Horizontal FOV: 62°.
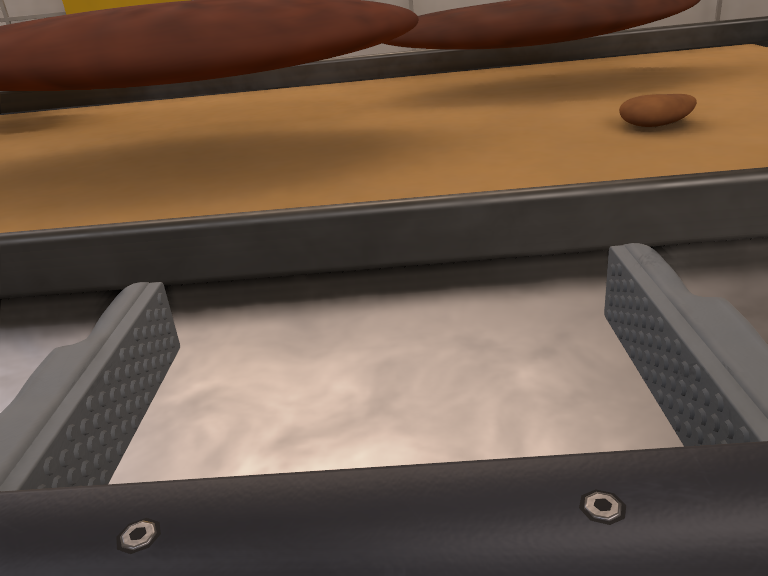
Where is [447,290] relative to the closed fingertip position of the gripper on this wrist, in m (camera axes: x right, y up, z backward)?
(0.046, 0.001, -0.301)

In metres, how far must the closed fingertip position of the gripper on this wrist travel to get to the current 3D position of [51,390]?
0.078

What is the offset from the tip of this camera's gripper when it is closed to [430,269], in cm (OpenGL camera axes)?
(3.6, 1.7, -33.5)

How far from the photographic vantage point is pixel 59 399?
11.8 cm

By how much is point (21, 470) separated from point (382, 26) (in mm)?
726

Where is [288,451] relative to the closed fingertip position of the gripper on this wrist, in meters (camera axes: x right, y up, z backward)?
(-0.049, -0.081, -0.162)

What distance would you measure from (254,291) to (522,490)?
1.436 feet

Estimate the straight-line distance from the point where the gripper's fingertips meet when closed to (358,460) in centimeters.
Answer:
17.3

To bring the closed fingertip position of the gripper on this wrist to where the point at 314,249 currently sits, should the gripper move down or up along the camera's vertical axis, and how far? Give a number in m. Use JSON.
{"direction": "up", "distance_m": 0.032}

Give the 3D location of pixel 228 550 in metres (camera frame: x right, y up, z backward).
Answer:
(-0.016, -0.028, -0.067)

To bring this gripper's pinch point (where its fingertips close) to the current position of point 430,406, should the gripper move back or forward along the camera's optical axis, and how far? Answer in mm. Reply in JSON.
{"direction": "forward", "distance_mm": 184}

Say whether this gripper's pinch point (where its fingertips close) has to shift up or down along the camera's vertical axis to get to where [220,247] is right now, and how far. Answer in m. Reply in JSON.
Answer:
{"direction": "up", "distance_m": 0.034}

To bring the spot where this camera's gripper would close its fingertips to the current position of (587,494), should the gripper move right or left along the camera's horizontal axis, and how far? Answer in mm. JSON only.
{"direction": "right", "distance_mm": 22}

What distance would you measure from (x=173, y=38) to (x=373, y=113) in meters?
0.323

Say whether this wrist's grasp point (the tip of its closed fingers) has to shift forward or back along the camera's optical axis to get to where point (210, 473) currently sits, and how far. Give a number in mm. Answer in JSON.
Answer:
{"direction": "forward", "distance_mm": 153}

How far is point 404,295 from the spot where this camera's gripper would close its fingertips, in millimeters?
301

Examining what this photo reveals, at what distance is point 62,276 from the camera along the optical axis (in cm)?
50.7

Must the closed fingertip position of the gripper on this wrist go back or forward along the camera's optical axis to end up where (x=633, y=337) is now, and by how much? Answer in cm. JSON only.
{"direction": "back", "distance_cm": 2.1}

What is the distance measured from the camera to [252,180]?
69.3 cm

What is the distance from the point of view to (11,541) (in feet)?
0.234
